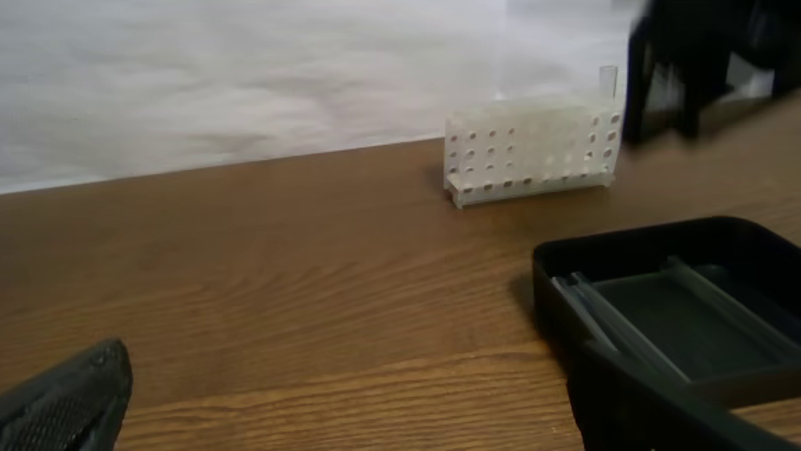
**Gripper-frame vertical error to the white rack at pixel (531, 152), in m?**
0.087 m down.

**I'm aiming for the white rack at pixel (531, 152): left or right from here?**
Right.

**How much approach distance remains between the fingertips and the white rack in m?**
0.375 m.

